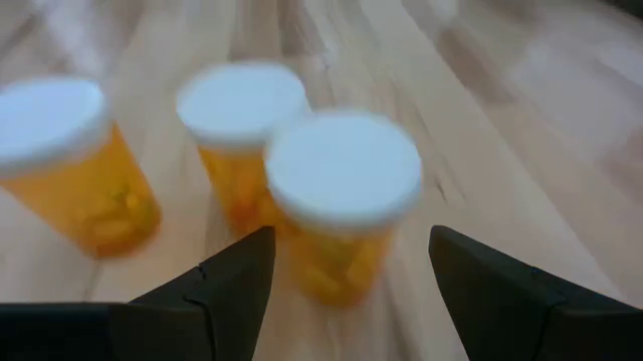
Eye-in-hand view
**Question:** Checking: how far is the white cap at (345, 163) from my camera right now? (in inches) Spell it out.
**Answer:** Four inches

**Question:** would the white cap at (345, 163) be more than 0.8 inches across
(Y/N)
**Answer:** Y

